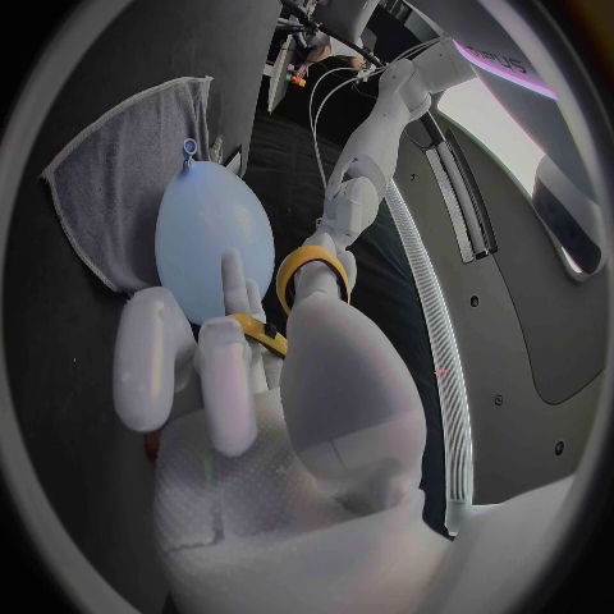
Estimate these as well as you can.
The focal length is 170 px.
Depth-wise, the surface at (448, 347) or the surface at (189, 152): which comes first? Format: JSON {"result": "surface at (189, 152)"}
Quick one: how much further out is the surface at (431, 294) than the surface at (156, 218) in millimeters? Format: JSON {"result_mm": 1145}
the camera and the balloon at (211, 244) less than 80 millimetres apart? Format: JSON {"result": false}
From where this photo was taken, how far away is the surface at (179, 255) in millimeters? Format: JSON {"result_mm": 152}
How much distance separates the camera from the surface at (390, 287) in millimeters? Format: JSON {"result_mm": 1311}
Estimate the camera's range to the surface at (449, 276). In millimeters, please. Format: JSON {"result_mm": 1156}
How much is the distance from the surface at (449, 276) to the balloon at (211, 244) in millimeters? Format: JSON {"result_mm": 1696}
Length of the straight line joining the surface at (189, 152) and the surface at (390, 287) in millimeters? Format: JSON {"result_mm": 1459}
